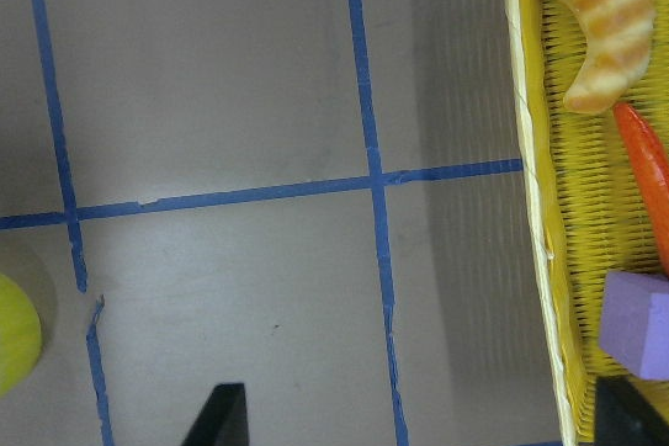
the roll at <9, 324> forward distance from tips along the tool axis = 26.0 centimetres
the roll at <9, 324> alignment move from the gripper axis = left: 29.0 centimetres, down: 7.3 centimetres
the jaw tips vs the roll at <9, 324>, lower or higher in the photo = lower
